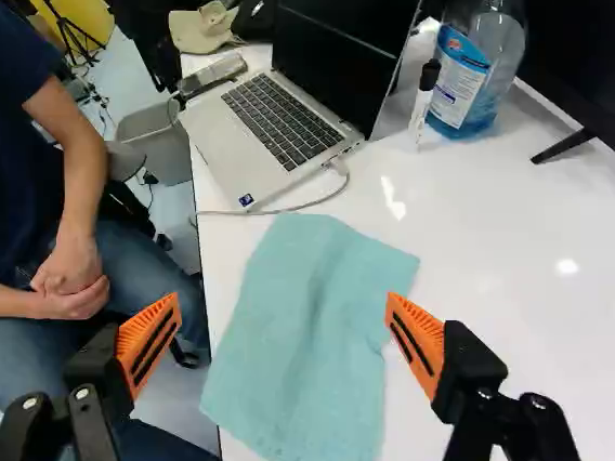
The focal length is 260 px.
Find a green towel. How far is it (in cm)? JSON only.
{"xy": [296, 382], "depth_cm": 24.7}
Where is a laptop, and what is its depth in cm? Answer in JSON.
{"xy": [262, 134], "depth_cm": 43.5}
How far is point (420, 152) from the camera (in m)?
0.364
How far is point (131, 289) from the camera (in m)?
0.565
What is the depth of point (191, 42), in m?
0.688
